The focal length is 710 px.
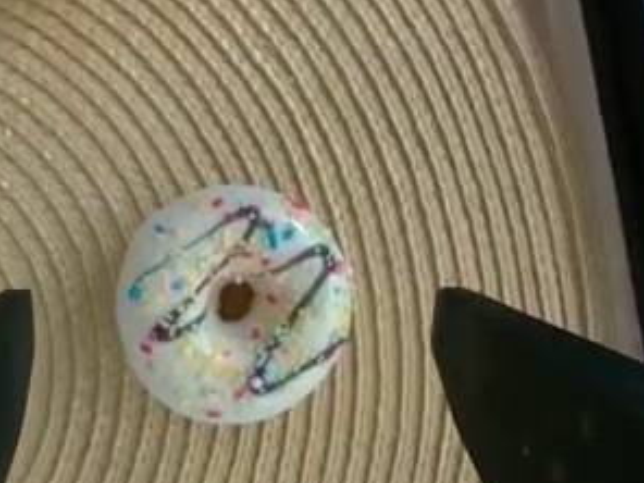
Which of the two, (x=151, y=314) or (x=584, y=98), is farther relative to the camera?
(x=584, y=98)

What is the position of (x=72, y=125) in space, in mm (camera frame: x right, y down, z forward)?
(-55, -26, 150)

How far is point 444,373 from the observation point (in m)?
0.111

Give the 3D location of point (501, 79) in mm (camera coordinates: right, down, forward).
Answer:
(41, -39, 177)

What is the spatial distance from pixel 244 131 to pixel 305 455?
7.4cm

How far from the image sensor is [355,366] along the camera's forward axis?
6.55 inches

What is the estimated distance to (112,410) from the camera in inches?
5.95

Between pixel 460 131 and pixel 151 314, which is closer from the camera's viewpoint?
pixel 151 314

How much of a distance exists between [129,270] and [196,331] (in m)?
0.018

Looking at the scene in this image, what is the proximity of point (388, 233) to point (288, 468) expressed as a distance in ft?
0.189

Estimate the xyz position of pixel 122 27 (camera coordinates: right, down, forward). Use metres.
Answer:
(-0.045, -0.048, 0.153)

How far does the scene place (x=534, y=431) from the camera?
0.090m

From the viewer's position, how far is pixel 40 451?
14.6 cm

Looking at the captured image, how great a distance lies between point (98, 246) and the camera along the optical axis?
0.151 meters

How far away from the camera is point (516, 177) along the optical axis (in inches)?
6.96

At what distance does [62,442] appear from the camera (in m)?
0.148

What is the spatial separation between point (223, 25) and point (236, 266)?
57 mm

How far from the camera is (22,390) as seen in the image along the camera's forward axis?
9.4cm

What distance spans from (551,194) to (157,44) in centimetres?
9.9
